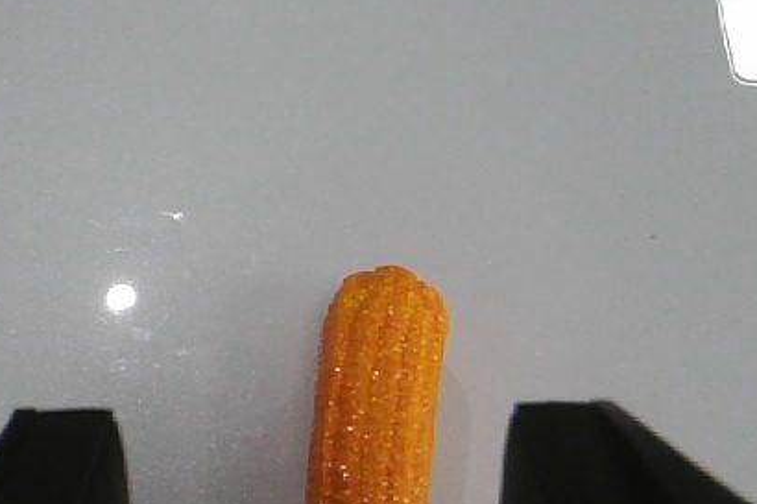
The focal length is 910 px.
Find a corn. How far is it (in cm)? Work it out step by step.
Position in the image: (370, 460)
Endpoints: (308, 460), (431, 474)
Apparent span = sqrt((431 - 308)^2 + (474 - 460)^2) = 124 px
Real span: about 4.1 cm
Depth = focal length * real span / apparent span = 910 * 4.1 / 124 = 30.1 cm
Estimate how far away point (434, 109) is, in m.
0.437
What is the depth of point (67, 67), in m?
0.455
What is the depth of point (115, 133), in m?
0.431
